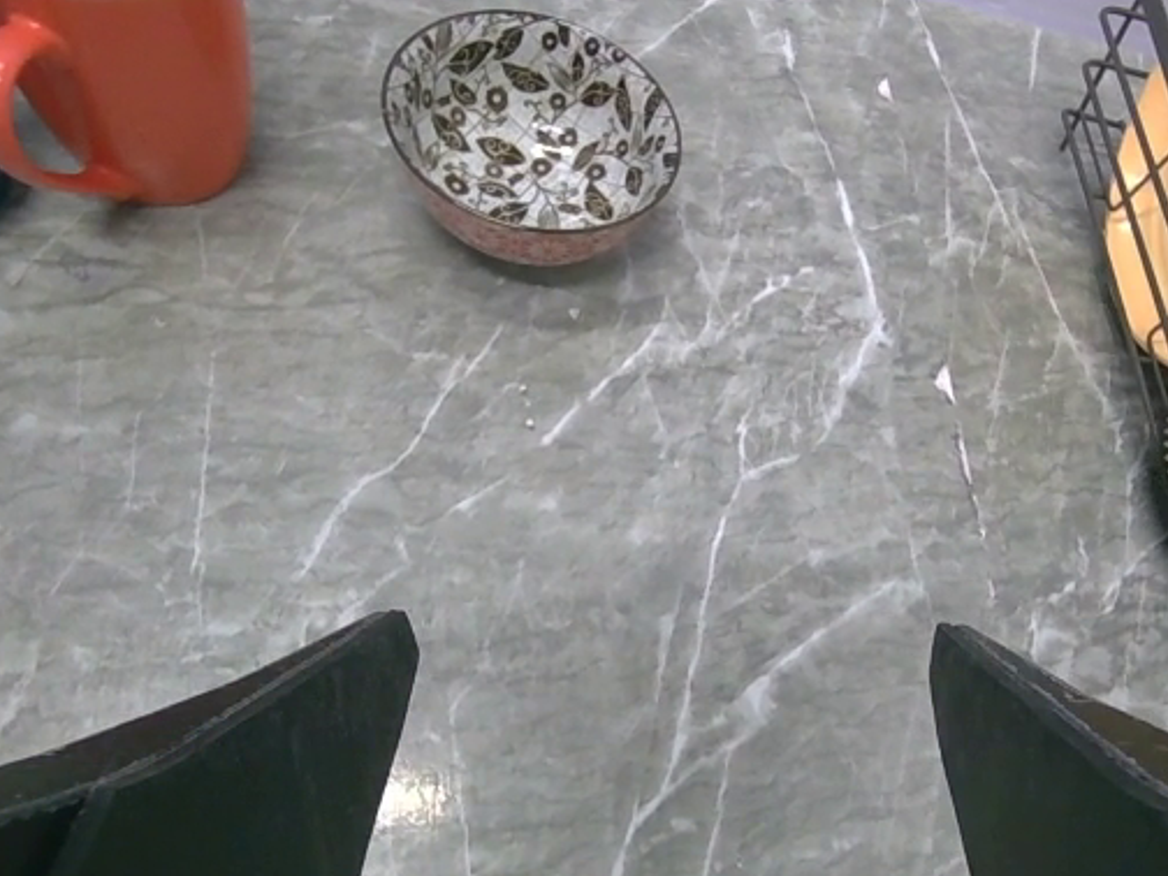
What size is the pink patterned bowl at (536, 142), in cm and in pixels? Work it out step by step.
Physical span ≈ 11.9 cm
Edge pixels: (424, 28), (629, 233)
Span in the image = √((629 − 424)² + (233 − 28)²) = 290 px
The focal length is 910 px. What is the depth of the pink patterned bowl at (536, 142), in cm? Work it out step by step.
Distance from the camera = focal length × physical span / span in the image = 910 × 11.9 / 290 = 37.3 cm
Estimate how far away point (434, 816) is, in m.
0.297
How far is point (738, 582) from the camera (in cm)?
36.2
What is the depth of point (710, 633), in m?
0.350
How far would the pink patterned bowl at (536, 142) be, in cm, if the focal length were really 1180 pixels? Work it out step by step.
Distance from the camera = focal length × physical span / span in the image = 1180 × 11.9 / 290 = 48.4 cm
